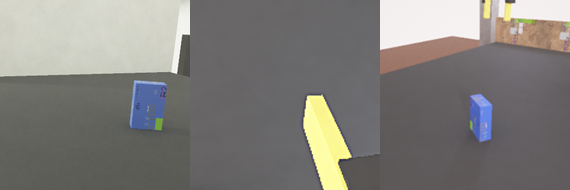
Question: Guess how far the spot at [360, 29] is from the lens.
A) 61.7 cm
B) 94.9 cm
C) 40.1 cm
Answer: C) 40.1 cm

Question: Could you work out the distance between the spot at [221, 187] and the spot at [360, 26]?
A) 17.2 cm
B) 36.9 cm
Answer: B) 36.9 cm

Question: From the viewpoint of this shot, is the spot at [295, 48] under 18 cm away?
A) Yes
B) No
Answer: B) No

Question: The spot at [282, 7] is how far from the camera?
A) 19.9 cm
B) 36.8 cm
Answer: B) 36.8 cm

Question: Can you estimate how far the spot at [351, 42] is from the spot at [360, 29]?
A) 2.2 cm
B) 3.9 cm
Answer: A) 2.2 cm

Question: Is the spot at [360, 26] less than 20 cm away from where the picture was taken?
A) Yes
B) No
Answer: B) No

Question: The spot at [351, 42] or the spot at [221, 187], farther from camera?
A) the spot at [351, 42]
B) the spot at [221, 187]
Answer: B) the spot at [221, 187]

